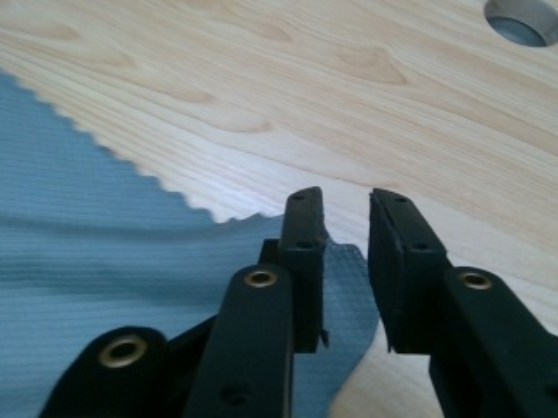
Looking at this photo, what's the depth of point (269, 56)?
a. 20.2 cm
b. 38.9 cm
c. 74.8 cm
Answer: a. 20.2 cm
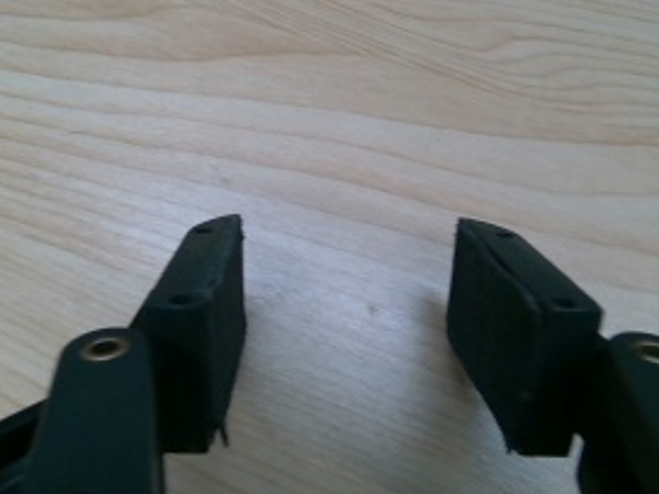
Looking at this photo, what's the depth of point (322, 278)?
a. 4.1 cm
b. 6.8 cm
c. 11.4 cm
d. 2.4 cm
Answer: c. 11.4 cm
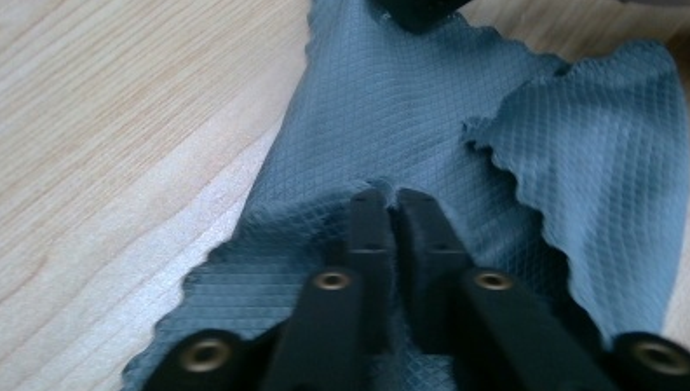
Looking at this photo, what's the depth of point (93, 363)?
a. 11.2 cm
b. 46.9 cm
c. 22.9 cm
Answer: a. 11.2 cm
